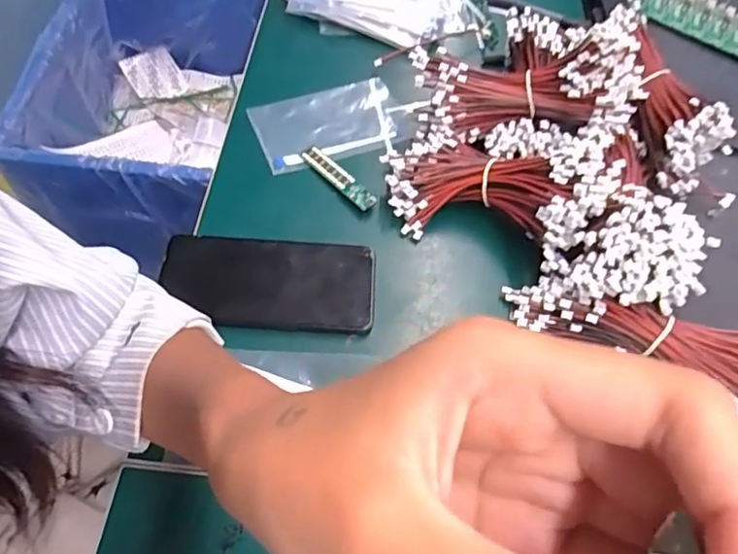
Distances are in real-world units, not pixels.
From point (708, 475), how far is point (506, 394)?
3.5cm

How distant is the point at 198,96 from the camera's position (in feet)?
3.022

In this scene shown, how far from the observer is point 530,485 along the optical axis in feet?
0.399

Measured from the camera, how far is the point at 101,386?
0.874 feet

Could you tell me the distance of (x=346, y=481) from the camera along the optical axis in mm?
111

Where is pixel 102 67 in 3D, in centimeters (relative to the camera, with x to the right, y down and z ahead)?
(-41.3, -32.5, 86.8)

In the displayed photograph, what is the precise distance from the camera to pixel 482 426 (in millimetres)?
116

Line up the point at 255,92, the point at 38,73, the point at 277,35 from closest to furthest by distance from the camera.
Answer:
the point at 255,92 < the point at 277,35 < the point at 38,73

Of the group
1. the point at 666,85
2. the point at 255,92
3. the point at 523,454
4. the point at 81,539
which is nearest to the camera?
the point at 523,454

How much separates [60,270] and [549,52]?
1.366 feet

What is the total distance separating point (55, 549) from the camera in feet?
1.313

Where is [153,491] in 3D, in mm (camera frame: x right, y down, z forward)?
(-131, 130, 341)

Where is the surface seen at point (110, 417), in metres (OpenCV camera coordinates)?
(-0.122, 0.066, 0.265)

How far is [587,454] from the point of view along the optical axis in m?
0.115

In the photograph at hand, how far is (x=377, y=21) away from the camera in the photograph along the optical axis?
1.810ft

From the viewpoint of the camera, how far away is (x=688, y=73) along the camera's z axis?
1.799 ft

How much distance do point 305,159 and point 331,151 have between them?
0.026 m

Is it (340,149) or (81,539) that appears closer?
(81,539)

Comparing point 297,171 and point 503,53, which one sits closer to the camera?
point 297,171

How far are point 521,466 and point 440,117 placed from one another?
376mm

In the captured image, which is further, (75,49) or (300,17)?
(75,49)

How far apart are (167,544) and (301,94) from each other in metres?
0.376

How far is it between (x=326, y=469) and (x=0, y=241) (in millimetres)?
197
